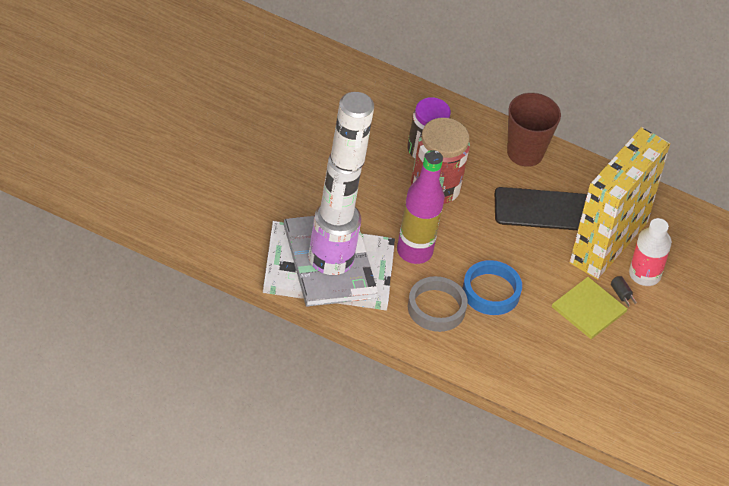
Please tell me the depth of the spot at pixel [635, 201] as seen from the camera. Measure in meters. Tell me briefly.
About 5.14 meters.

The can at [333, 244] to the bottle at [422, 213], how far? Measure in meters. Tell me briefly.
It comes to 0.16 meters.

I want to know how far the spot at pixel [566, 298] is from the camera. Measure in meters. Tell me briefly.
Roughly 5.15 meters from the viewpoint.

